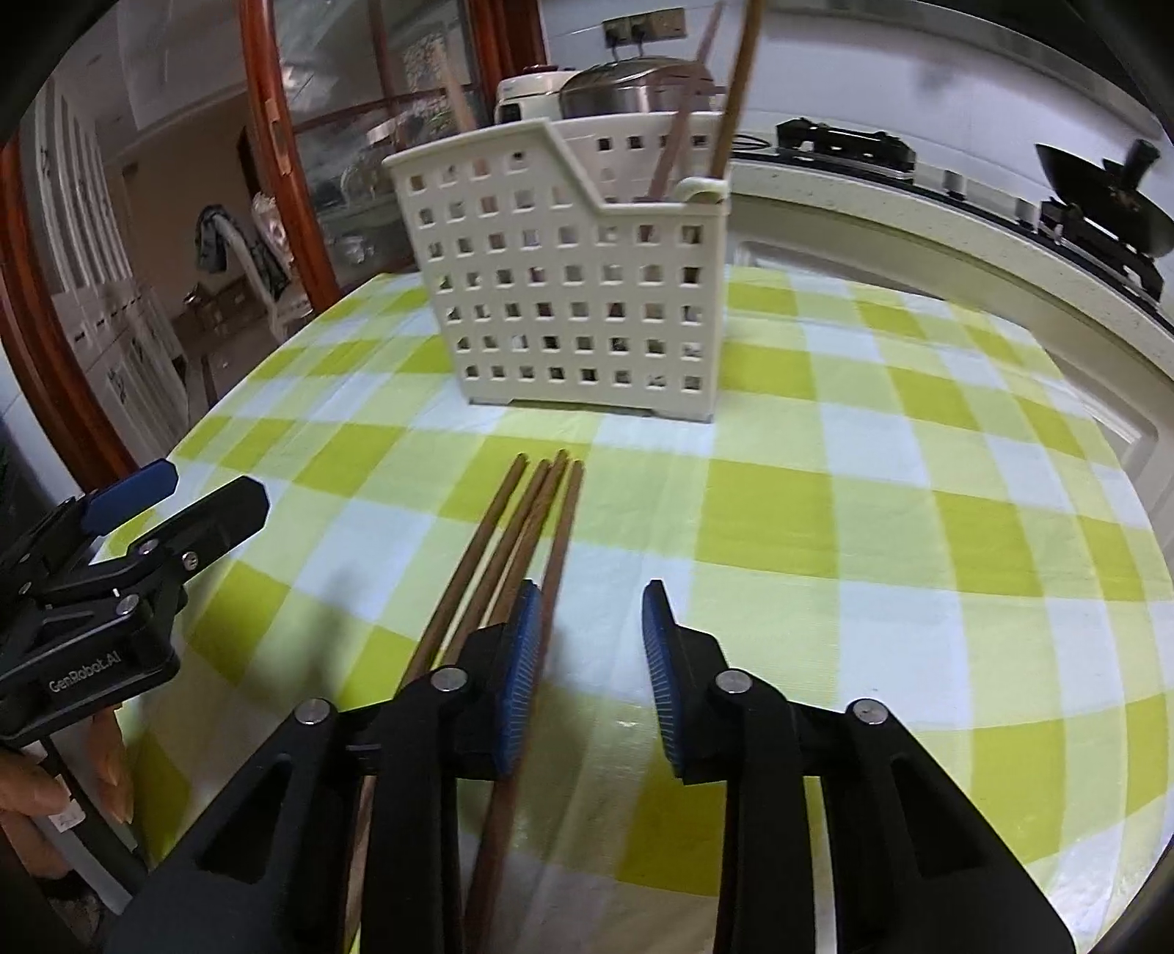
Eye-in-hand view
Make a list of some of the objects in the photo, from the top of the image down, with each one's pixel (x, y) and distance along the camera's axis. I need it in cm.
- brown wooden chopstick: [657, 186]; 19.2 cm
- white plastic basket: [545, 278]; 18.8 cm
- white chair: [286, 315]; 170.7 cm
- brown wooden chopstick: [472, 618]; 15.6 cm
- brown wooden chopstick: [437, 627]; 15.5 cm

